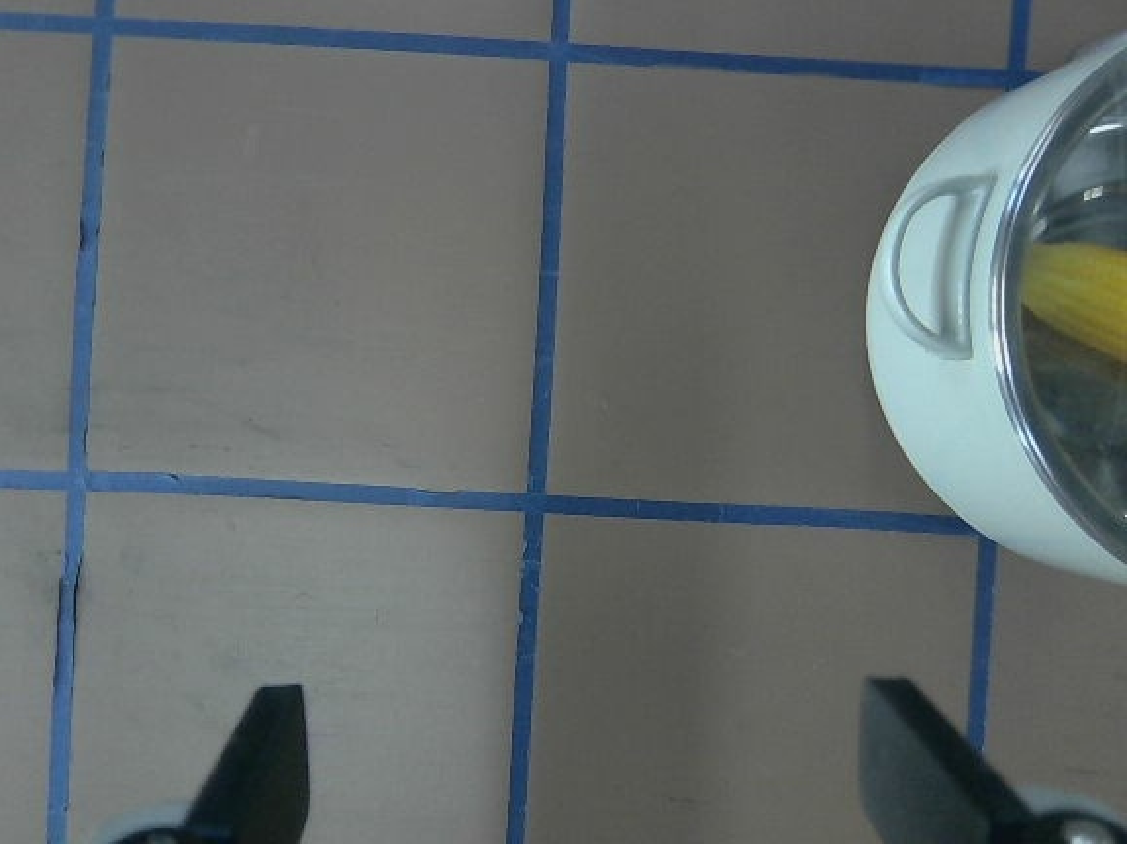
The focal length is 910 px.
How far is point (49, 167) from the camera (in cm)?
47.4
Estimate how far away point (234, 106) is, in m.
0.475
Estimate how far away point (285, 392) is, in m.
0.475
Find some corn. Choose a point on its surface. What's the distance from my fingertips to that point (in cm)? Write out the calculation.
Where the fingertips would meet: at (575, 702), depth ~ 16.0 cm
Corn: at (1073, 281), depth ~ 39.8 cm
Ahead = object depth - fingertip depth = 39.8 - 16.0 = 23.8 cm
Right of the fingertips ~ 23.7 cm
Down from the fingertips ~ -9.9 cm
Straight-line distance = sqrt(ahead**2 + right**2 + down**2) = sqrt(23.8**2 + 23.7**2 + (-9.9)**2) = 35.0 cm
